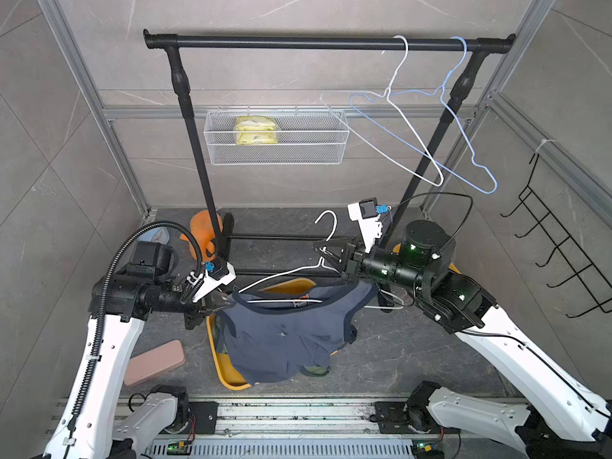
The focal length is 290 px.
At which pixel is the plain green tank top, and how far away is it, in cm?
(317, 369), 76.5 cm
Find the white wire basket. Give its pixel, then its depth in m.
(248, 137), 0.879 m
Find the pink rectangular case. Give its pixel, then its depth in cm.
(140, 367), 83.9 cm
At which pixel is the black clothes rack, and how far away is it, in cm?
(462, 87), 57.7 cm
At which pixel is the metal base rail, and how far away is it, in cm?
(245, 430), 74.6 cm
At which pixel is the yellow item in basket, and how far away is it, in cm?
(251, 130), 88.7 cm
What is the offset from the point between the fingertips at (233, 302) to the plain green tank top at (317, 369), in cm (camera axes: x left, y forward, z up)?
-20.1, 12.9, -20.5
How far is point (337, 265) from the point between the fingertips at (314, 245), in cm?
6.1
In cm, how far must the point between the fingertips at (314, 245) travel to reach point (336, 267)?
6.3
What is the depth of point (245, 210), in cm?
123.4
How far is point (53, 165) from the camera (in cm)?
75.2
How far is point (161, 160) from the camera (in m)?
1.095
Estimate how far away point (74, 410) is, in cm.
37.6
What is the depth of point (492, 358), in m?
0.434
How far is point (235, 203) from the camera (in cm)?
126.3
